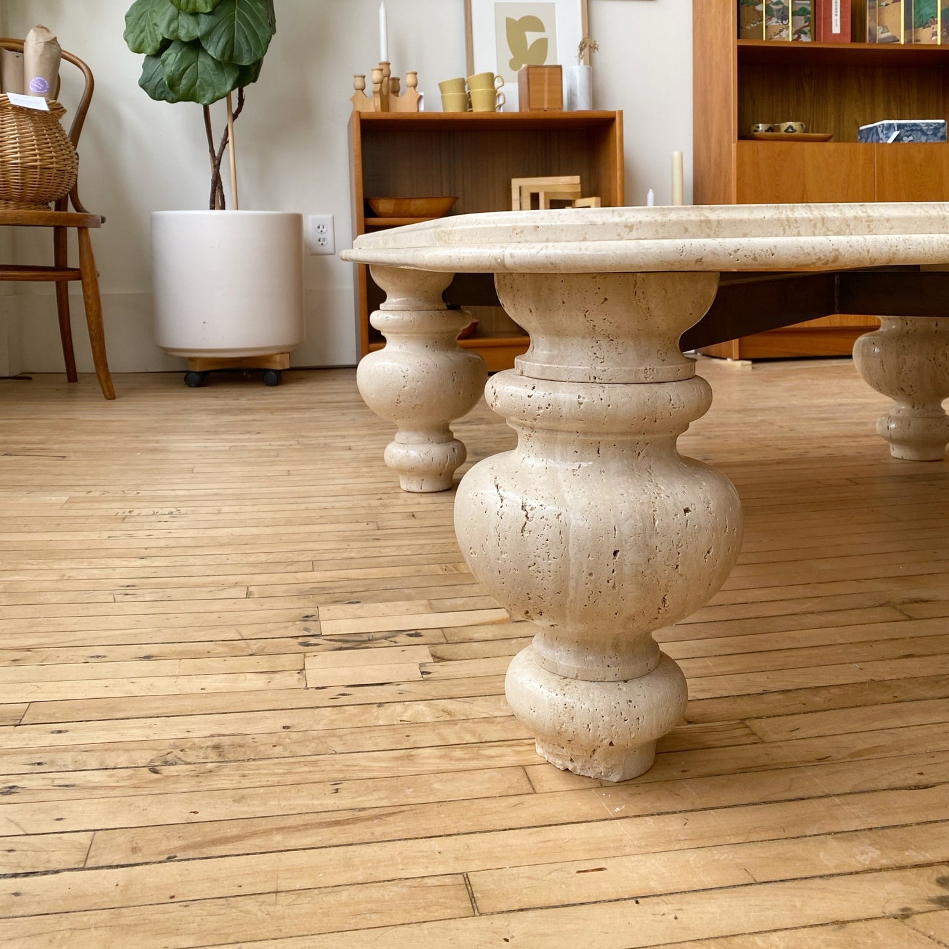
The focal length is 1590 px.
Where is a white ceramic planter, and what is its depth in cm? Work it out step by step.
Pixel: (228, 281)
Opposite edges: (152, 262), (302, 302)
Size in the image = √((302 − 152)² + (302 − 262)²) = 155 px
True size ≈ 42.7 cm
Distance = focal length × true size / size in the image = 1590 × 42.7 / 155 = 438.0 cm
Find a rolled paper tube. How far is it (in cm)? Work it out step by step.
Pixel: (41, 63)
Opposite edges: (40, 27), (44, 98)
Size in the image = √((44 − 40)² + (98 − 27)²) = 71 px
True size ≈ 18.7 cm
Distance = focal length × true size / size in the image = 1590 × 18.7 / 71 = 418.8 cm
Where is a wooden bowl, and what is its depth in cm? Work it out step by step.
Pixel: (410, 206)
Opposite edges: (369, 207), (454, 205)
Size in the image = √((454 − 369)² + (207 − 205)²) = 85 px
True size ≈ 23.9 cm
Distance = focal length × true size / size in the image = 1590 × 23.9 / 85 = 447.1 cm
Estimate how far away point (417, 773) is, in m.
2.33
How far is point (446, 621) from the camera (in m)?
2.65
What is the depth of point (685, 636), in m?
2.59
